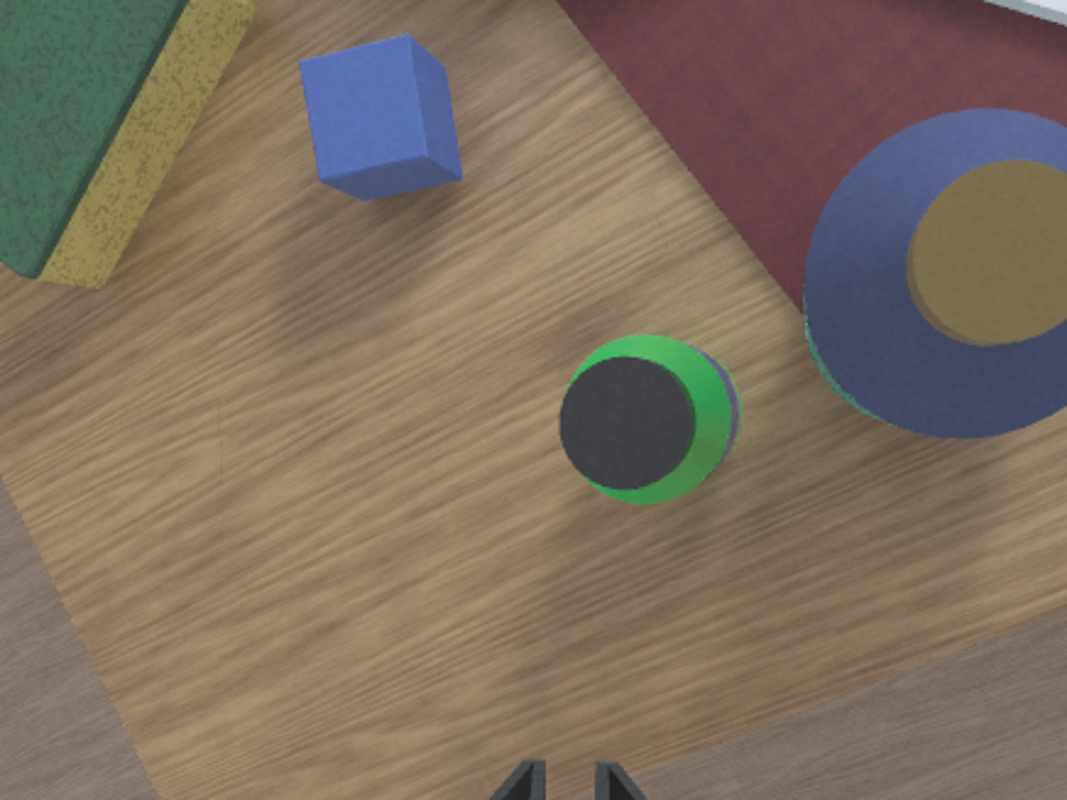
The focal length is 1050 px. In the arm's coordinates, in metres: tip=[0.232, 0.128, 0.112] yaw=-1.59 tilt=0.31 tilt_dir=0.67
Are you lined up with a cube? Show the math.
Cube: pixel (380, 118)
Going straight down, the gripper lands at: (704, 557)
Offset right in the picture ≈ -0.094 m
Offset up in the picture ≈ 0.128 m
Picture right, in the arm's axes = (cos(yaw), sin(yaw)) = (cos(-1.59), sin(-1.59)) = (-0.019, -1.000)
Picture up, in the arm's axes = (-sin(yaw), cos(yaw)) = (1.000, -0.019)
Move = offset right * picture right + offset up * picture up = -0.094 * (-0.019, -1.000) + 0.128 * (1.000, -0.019) = (0.130, 0.092) m
New position = tip + move = (0.232, 0.128) + (0.130, 0.092) = (0.362, 0.220) m
Distance to move = sqrt(0.130^2 + 0.092^2) = 0.159 m
Lined up (within 0.02 m)? 0.159 >= 0.02, so no
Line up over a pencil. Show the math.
Pencil: pixel (1046, 3)
Going straight down, the gripper lands at: (704, 557)
Offset right in the picture ≈ 0.086 m
Offset up in the picture ≈ 0.158 m
Picture right, in the arm's axes = (cos(yaw), sin(yaw)) = (cos(-1.59), sin(-1.59)) = (-0.019, -1.000)
Picture up, in the arm's axes = (-sin(yaw), cos(yaw)) = (1.000, -0.019)
Move = offset right * picture right + offset up * picture up = 0.086 * (-0.019, -1.000) + 0.158 * (1.000, -0.019) = (0.156, -0.089) m
New position = tip + move = (0.232, 0.128) + (0.156, -0.089) = (0.388, 0.039) m
Distance to move = sqrt(0.156^2 + (-0.089)^2) = 0.180 m
Lined up already (within 0.02 m)? 0.180 >= 0.02, so no
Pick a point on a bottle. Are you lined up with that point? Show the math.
Bottle: pixel (649, 419)
Going straight down, the gripper lands at: (704, 557)
Offset right in the picture ≈ -0.005 m
Offset up in the picture ≈ 0.046 m
Picture right, in the arm's axes = (cos(yaw), sin(yaw)) = (cos(-1.59), sin(-1.59)) = (-0.019, -1.000)
Picture up, in the arm's axes = (-sin(yaw), cos(yaw)) = (1.000, -0.019)
Move = offset right * picture right + offset up * picture up = -0.005 * (-0.019, -1.000) + 0.046 * (1.000, -0.019) = (0.046, 0.004) m
New position = tip + move = (0.232, 0.128) + (0.046, 0.004) = (0.278, 0.132) m
Distance to move = sqrt(0.046^2 + 0.004^2) = 0.046 m
Lined up (within 0.02 m)? 0.046 >= 0.02, so no
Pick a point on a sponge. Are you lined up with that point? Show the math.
Sponge: pixel (57, 103)
Going straight down, the gripper lands at: (704, 557)
Offset right in the picture ≈ -0.198 m
Offset up in the picture ≈ 0.134 m
Picture right, in the arm's axes = (cos(yaw), sin(yaw)) = (cos(-1.59), sin(-1.59)) = (-0.019, -1.000)
Picture up, in the arm's axes = (-sin(yaw), cos(yaw)) = (1.000, -0.019)
Move = offset right * picture right + offset up * picture up = -0.198 * (-0.019, -1.000) + 0.134 * (1.000, -0.019) = (0.138, 0.195) m
New position = tip + move = (0.232, 0.128) + (0.138, 0.195) = (0.370, 0.323) m
Distance to move = sqrt(0.138^2 + 0.195^2) = 0.239 m
Lined up (within 0.02 m)? 0.239 >= 0.02, so no
